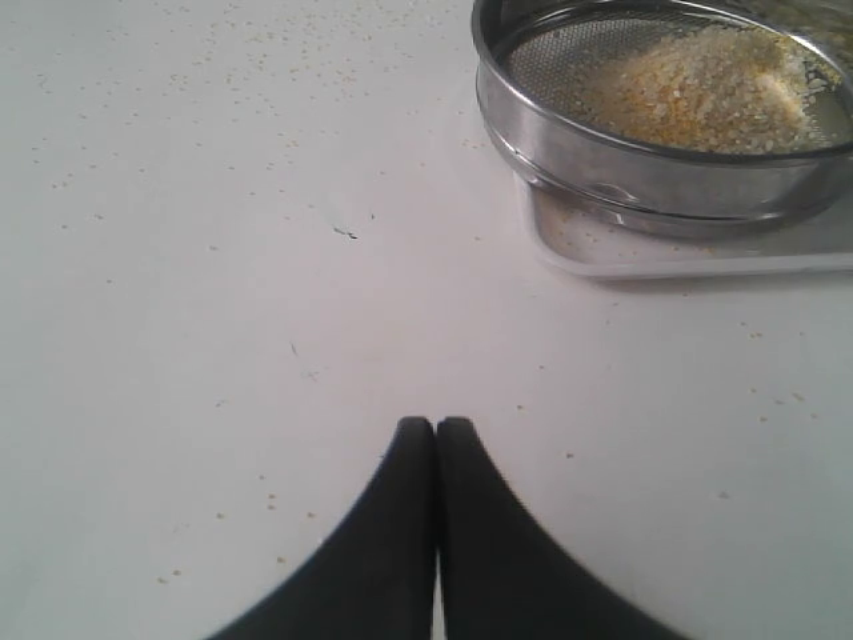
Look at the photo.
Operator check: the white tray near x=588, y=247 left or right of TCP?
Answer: right
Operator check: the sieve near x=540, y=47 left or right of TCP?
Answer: right
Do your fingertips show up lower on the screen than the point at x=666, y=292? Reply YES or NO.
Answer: YES.
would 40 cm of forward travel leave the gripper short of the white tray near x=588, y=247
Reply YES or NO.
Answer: NO.
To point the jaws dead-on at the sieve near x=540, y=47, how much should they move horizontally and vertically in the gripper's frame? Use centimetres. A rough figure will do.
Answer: right: 7 and up: 7
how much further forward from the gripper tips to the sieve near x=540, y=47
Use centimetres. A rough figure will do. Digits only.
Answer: 31
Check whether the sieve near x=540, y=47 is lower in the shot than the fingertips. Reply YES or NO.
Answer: NO.
